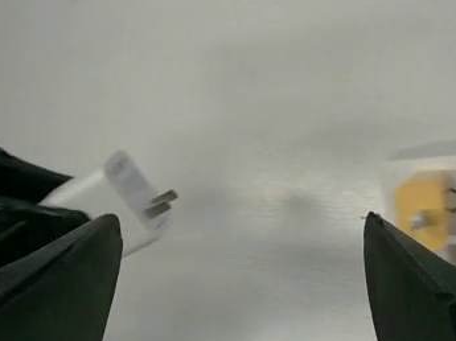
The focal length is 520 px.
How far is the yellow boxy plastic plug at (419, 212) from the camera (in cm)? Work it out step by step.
Real size ≈ 2.8 cm
Opposite edges: (395, 214), (445, 211)
Apparent size = √((445 − 395)² + (214 − 211)²) = 50 px
Depth = focal length × real size ÷ apparent size = 520 × 2.8 ÷ 50 = 29.1 cm
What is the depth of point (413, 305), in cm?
10.0
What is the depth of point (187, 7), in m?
0.591
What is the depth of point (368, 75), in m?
0.459
